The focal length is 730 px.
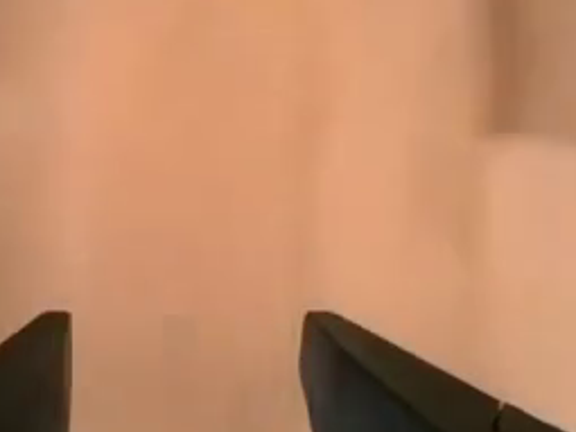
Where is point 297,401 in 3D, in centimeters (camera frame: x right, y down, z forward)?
(0.1, 3.6, 14.5)

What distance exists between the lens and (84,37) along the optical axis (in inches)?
5.44

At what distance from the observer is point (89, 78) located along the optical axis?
0.14 meters

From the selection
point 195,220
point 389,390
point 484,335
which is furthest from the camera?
point 484,335

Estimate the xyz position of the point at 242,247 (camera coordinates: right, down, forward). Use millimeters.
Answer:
(-9, 6, 145)

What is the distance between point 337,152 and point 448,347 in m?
0.05

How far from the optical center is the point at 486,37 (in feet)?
0.58

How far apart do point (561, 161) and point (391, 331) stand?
59 mm

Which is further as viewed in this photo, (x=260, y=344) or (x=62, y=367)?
(x=260, y=344)

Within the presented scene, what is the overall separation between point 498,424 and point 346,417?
2.2 cm

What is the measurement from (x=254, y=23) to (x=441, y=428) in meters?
0.10

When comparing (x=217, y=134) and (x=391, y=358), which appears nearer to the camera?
(x=391, y=358)

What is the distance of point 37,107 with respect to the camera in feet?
0.43

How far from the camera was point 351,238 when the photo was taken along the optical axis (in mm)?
155

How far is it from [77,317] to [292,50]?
0.07 meters

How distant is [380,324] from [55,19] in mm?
89

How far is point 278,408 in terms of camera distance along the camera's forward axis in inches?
5.63

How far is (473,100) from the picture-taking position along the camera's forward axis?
0.569 ft

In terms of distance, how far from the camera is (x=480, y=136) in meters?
0.17

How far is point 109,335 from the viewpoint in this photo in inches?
5.17

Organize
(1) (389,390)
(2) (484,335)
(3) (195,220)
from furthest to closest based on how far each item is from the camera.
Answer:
(2) (484,335) → (3) (195,220) → (1) (389,390)

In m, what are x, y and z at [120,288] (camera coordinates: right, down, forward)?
(-0.031, 0.013, 0.134)

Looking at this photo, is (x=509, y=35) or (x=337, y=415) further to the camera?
(x=509, y=35)
